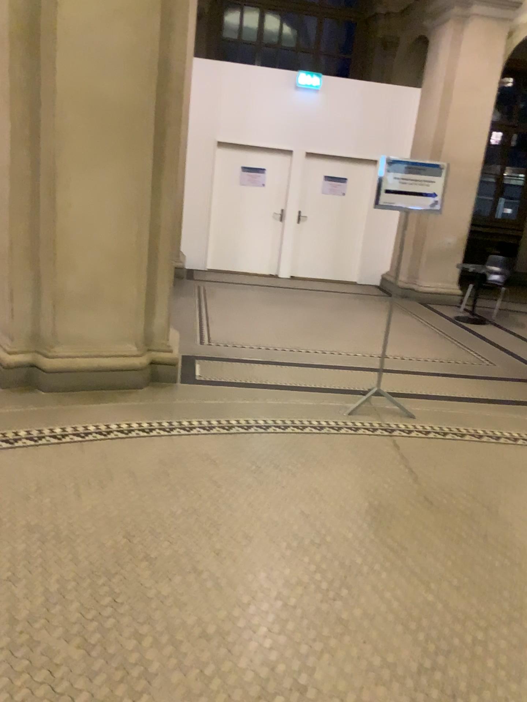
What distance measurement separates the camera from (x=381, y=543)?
2619 millimetres

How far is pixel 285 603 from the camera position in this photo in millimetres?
2166

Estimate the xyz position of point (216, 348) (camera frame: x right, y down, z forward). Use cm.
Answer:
(-39, 4, 497)

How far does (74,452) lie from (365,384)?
2.44 m

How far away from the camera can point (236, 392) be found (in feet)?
14.0

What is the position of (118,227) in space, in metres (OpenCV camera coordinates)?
(-0.96, -0.77, 3.84)

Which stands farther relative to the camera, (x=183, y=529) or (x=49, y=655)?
(x=183, y=529)

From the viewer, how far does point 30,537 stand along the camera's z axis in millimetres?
2367

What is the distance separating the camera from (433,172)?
3.83m

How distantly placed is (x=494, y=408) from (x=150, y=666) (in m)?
3.47

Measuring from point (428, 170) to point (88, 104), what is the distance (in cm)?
220

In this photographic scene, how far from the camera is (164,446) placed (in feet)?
10.8

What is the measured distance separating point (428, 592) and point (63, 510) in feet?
5.23

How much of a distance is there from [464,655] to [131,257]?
3.02 metres

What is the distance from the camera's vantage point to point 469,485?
10.6ft

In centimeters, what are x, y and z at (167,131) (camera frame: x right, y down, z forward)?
(-63, -140, 383)

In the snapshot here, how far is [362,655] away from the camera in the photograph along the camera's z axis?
6.45 ft

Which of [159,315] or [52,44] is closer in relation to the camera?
[52,44]

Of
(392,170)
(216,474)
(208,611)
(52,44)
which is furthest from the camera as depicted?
(392,170)

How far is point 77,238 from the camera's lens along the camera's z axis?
12.3 ft

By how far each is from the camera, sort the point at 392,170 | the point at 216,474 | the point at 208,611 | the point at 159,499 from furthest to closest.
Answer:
the point at 392,170 → the point at 216,474 → the point at 159,499 → the point at 208,611

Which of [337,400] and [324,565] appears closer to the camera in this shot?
[324,565]

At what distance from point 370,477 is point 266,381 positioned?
1.51m
